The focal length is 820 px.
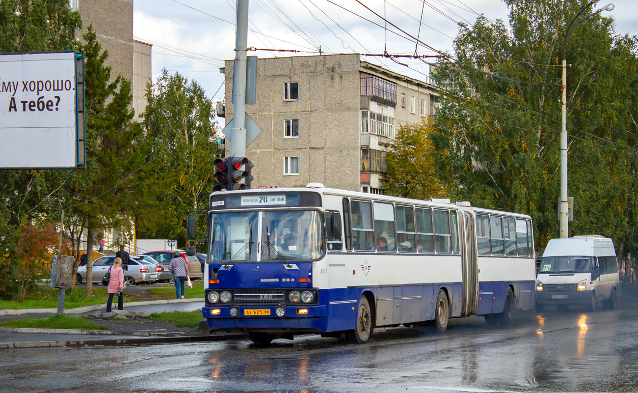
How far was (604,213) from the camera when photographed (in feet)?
135

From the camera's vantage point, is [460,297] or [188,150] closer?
[460,297]

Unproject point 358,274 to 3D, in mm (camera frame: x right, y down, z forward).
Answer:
(737, 1461, 15289)

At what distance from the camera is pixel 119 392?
908 cm

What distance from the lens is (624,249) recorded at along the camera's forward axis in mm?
53062

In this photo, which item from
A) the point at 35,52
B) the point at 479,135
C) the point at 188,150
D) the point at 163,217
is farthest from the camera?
the point at 188,150

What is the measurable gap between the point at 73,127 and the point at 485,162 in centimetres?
2559

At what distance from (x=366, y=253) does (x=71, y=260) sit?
22.6ft

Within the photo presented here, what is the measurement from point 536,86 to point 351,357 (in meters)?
30.9

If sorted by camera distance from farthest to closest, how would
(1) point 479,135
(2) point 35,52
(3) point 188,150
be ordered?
(3) point 188,150 → (1) point 479,135 → (2) point 35,52

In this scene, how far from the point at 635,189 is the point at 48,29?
103ft

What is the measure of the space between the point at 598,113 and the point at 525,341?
27803 millimetres

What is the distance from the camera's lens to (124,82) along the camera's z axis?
31344mm

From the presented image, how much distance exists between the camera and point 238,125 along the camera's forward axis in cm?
1725

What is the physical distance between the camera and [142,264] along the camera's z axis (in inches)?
1576

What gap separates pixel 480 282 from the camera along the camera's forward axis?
69.2 ft

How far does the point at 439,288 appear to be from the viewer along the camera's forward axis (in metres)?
18.9

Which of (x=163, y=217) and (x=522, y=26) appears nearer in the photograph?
(x=163, y=217)

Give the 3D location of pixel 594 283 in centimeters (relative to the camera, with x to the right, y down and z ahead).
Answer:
(934, 296, 2781)

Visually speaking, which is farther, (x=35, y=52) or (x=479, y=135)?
(x=479, y=135)

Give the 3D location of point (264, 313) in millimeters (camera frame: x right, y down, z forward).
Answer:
(-927, 2001, 14000)

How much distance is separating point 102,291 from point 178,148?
1374 inches

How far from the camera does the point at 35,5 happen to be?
1102 inches
